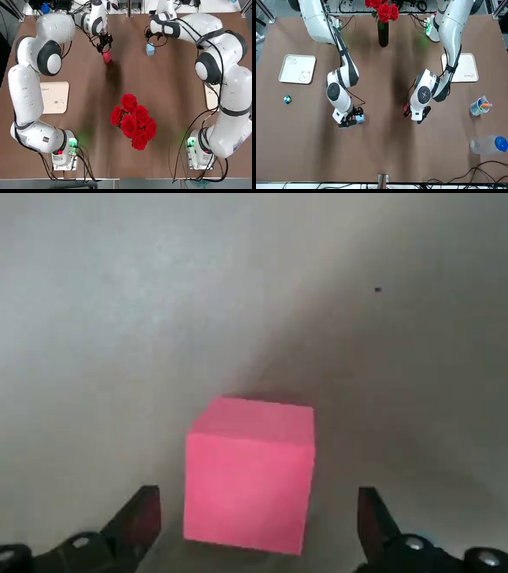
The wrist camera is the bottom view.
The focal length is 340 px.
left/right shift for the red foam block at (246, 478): Left: 0.6 centimetres
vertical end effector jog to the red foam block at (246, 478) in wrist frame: Up: 1.0 centimetres
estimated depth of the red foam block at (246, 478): 14.6 centimetres
